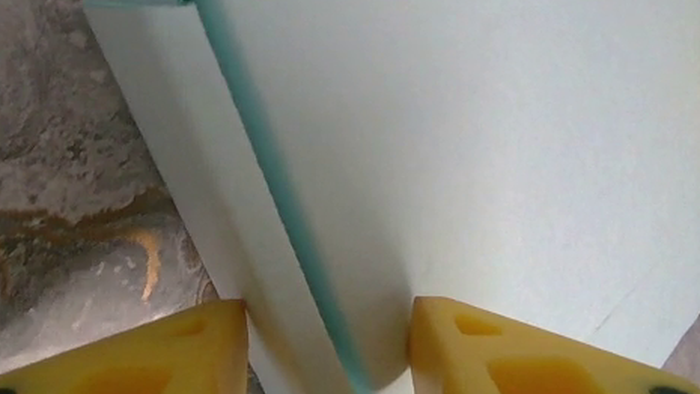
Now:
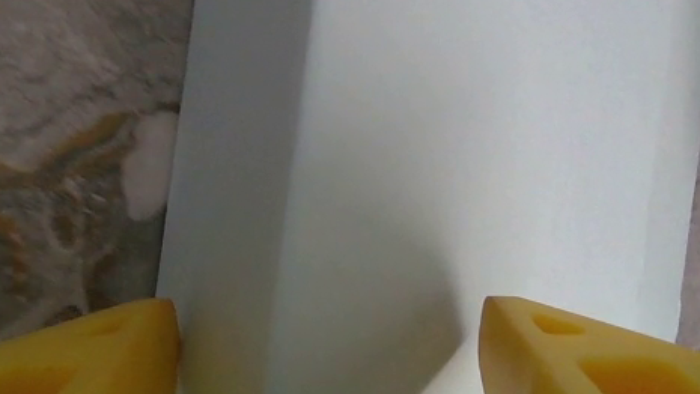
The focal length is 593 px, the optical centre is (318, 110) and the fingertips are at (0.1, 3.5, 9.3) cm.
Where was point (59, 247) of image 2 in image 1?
[184, 266]
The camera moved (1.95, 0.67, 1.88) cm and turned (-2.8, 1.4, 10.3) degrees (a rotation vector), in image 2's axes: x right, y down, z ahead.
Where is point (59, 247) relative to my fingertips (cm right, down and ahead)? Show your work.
Same point in image 1: (184, 266)
Lens distortion: small
Corrected for the turn = (184, 266) rotated by (2.8, -1.4, -10.3) degrees = (198, 259)
Disparity in x = 198 - 59 = 139 px
Pixels from centre = 198 - 318 = -120 px
Depth = (focal length * move right - pixels from centre * move ahead) / disparity = (593 * 1.95 - (-120) * 1.88) / 139 = (1156.35 - (-225.6)) / 139 = 1381.95 / 139 = 9.9 cm
Right of the camera = (x - centre x) * depth / focal length = (59 - 318) * 9.9 / 593 = -4.3 cm
Down from the camera = (y - centre y) * depth / focal length = (247 - 110) * 9.9 / 593 = 2.3 cm
Offset = (right, down, depth) - fingertips = (-4.3, 2.3, 9.9) - (0.1, 3.5, 9.3) = (-4.4, -1.2, 0.6) cm
Between the fingers? maybe
